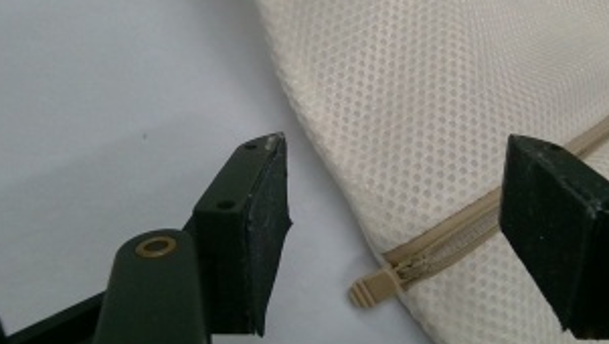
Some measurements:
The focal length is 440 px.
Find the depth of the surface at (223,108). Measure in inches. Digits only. 6.6
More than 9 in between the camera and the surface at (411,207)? No.
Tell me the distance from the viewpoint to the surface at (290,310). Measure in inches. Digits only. 5.8
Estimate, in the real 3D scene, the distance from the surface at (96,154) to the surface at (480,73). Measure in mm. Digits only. 165
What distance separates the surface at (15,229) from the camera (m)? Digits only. 0.137
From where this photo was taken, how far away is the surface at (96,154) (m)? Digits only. 0.150
